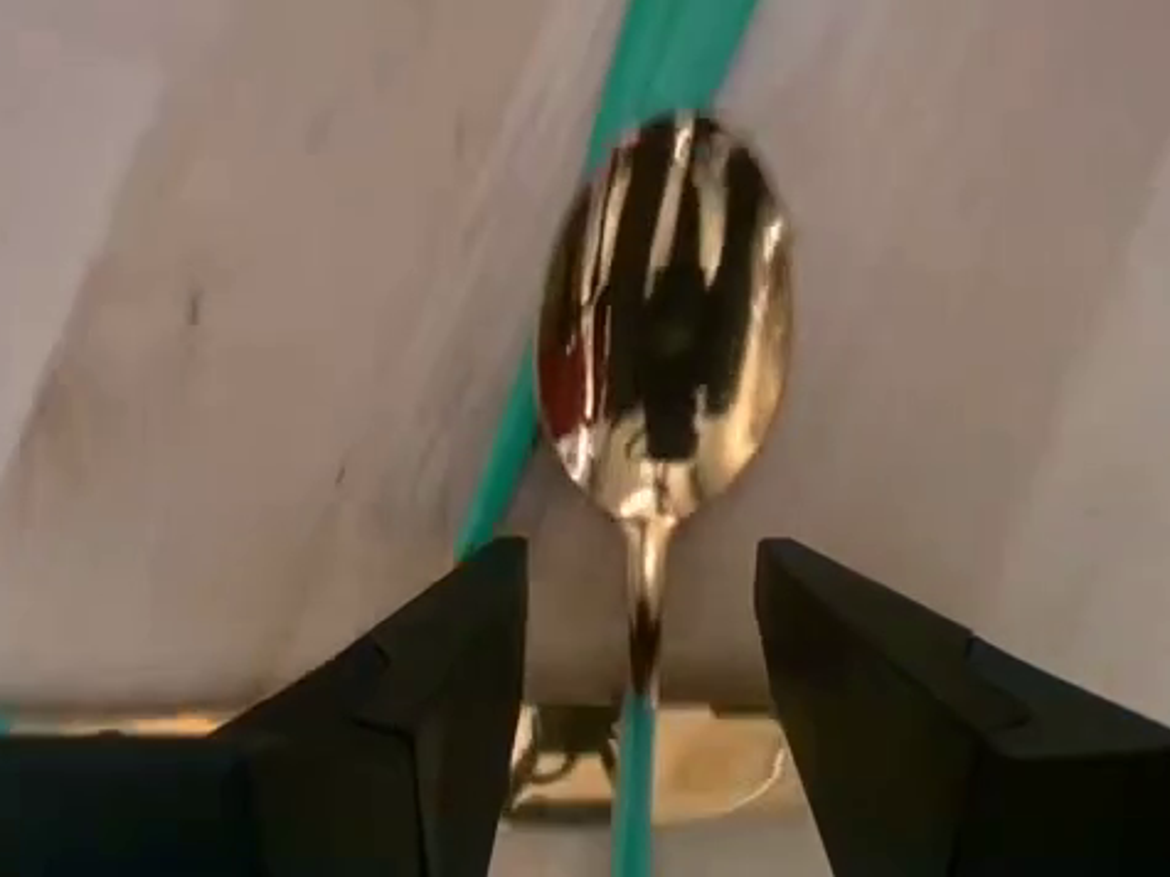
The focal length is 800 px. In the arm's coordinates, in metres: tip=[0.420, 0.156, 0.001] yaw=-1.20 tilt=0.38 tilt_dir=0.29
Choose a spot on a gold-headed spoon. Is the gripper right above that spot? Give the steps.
Gold-headed spoon: at (663, 323)
Spot straight below the gripper: (649, 578)
Gap right in the picture ≈ 0.000 m
Gap up in the picture ≈ 0.033 m
Picture right, in the arm's axes = (cos(yaw), sin(yaw)) = (cos(-1.20), sin(-1.20)) = (0.362, -0.932)
Picture up, in the arm's axes = (-sin(yaw), cos(yaw)) = (0.932, 0.362)
Move = gap right × picture right + gap up × picture up = 0.000 × (0.362, -0.932) + 0.033 × (0.932, 0.362) = (0.031, 0.012) m
New position = tip + move = (0.420, 0.156) + (0.031, 0.012) = (0.451, 0.168) m
Distance to move = √(0.031² + 0.012²) = 0.033 m
Lined up (within 0.02 m)? 0.033 ≥ 0.02, so no
